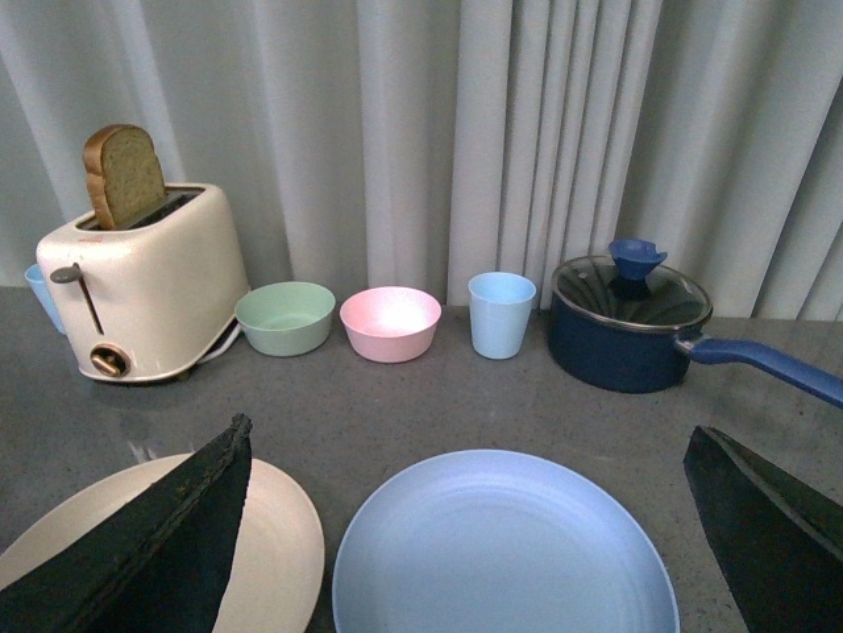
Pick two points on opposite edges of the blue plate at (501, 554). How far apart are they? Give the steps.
Actual size ≈ 21.4 cm
Edge pixels: (343, 541), (651, 541)
Apparent size = 651 − 343 = 308 px
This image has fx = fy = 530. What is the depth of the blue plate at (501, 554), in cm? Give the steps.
Distance = focal length × actual size ÷ apparent size = 530 × 21.4 ÷ 308 = 36.8 cm
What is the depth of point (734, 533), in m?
0.09
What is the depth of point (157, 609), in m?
0.07
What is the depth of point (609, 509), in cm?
39.3
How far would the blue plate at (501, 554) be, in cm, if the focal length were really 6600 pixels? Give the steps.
Distance = focal length × actual size ÷ apparent size = 6600 × 21.4 ÷ 308 = 458.6 cm
